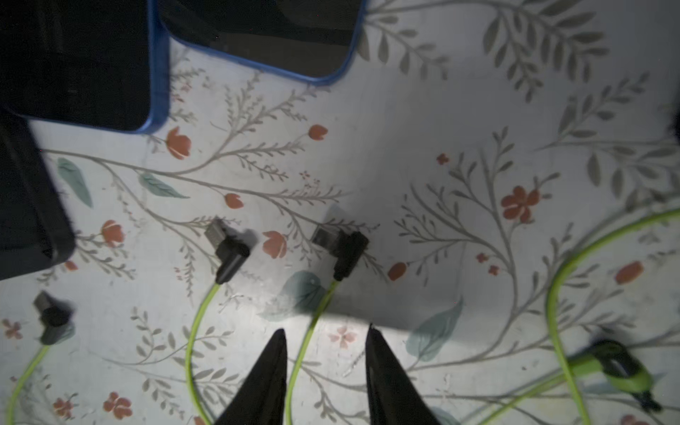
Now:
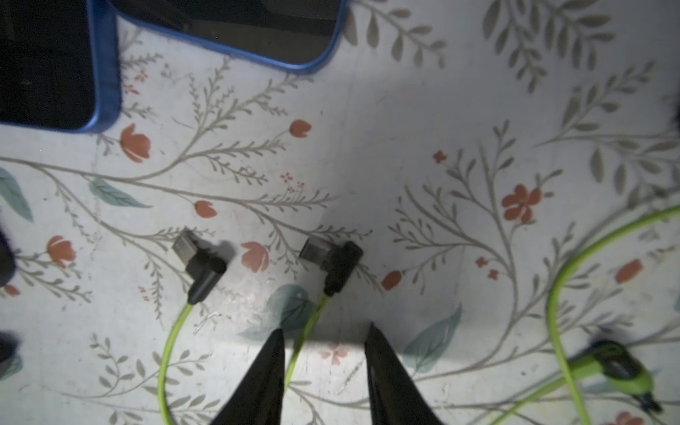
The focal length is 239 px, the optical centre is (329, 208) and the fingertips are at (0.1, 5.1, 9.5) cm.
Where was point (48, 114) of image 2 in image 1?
[110, 118]
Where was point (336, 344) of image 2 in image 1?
[344, 329]
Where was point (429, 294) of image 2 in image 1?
[431, 285]
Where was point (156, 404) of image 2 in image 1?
[182, 375]
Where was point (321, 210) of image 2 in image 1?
[334, 205]
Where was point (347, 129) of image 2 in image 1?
[358, 133]
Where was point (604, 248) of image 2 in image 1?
[602, 249]
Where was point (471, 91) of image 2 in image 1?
[472, 100]
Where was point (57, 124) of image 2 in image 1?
[117, 126]
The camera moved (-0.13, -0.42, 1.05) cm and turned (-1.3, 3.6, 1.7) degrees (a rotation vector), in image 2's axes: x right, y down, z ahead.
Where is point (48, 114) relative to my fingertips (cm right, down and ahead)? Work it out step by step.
Same point in image 1: (110, 118)
Lens distortion: small
Without the rotation = (110, 118) rotated by (1.3, -3.6, -1.7) degrees = (76, 113)
Shift in x = 76 - 48 = 28 px
Pixels from centre = 76 - 329 = -253 px
Depth = (focal length * move right - pixels from centre * move ahead) / shift = (239 * (-0.13) - (-253) * 1.05) / 28 = (-31.07 - (-265.65)) / 28 = 234.58 / 28 = 8.4 cm
Right of the camera ~ -9.9 cm
Down from the camera ~ -3.1 cm
From the fingertips = (right, down, depth) - fingertips = (-9.9, -3.1, 8.4) - (0.1, 5.1, 9.5) = (-10.0, -8.2, -1.1) cm
Between the fingers? no
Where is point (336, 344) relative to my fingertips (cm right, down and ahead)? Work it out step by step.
Same point in image 1: (344, 329)
Lens distortion: small
Without the rotation = (344, 329) rotated by (1.3, -3.6, -1.7) degrees = (332, 322)
Shift in y = 322 - 344 = -22 px
Pixels from centre = 322 - 208 = 114 px
Depth = (focal length * move down - pixels from centre * move ahead) / shift = (239 * (-0.42) - 114 * 1.05) / (-22) = (-100.38 - 119.7) / (-22) = -220.08 / (-22) = 10.0 cm
Right of the camera ~ 0.3 cm
Down from the camera ~ 5.3 cm
From the fingertips = (right, down, depth) - fingertips = (0.3, 5.3, 10.0) - (0.1, 5.1, 9.5) = (0.2, 0.2, 0.5) cm
Between the fingers? yes
